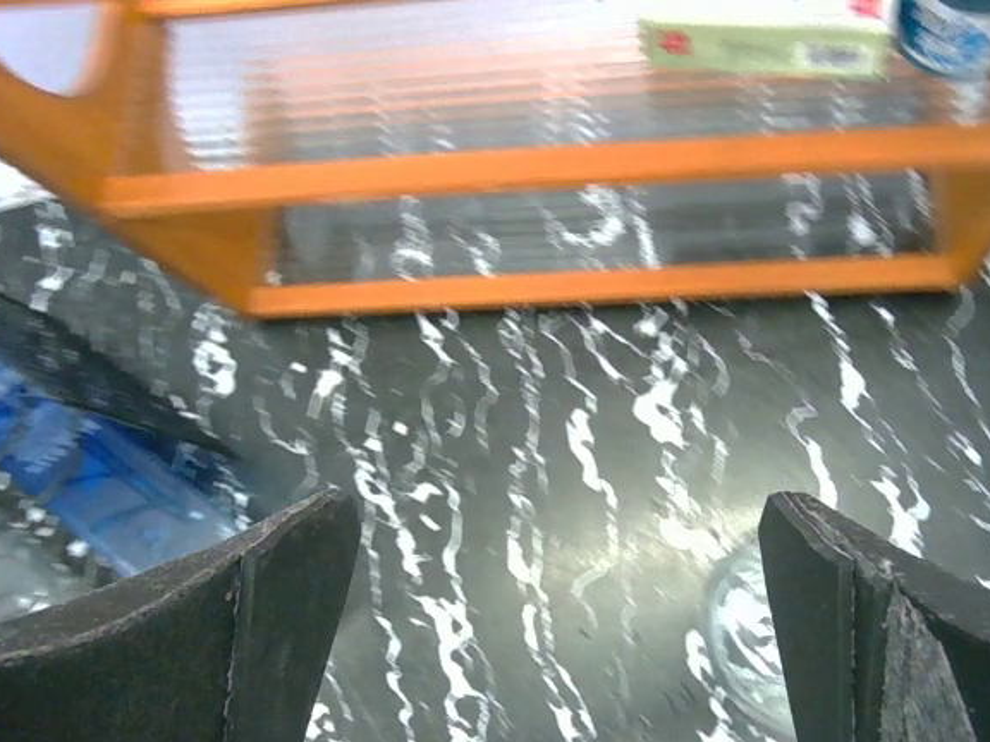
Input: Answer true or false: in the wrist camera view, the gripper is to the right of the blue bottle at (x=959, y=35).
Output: false
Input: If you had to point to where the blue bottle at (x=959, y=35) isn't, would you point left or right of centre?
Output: left
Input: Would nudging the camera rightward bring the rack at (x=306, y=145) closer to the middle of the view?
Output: no
